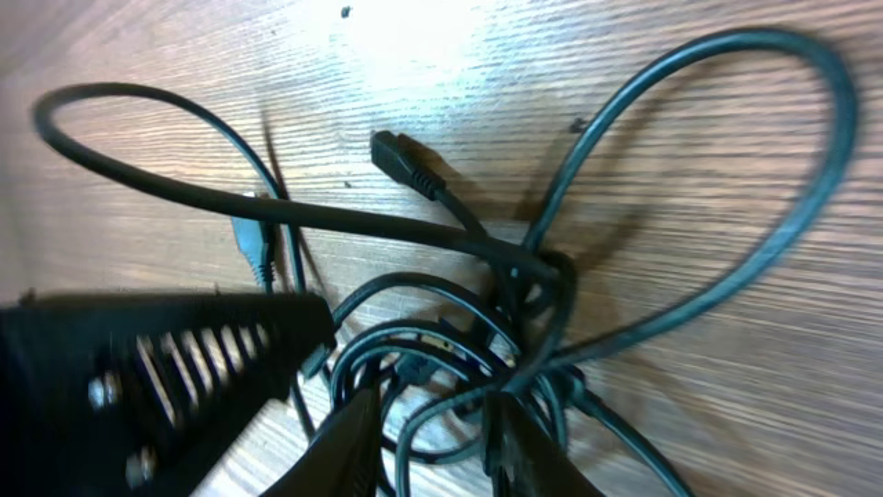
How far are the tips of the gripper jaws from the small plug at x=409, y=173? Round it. 11 centimeters.
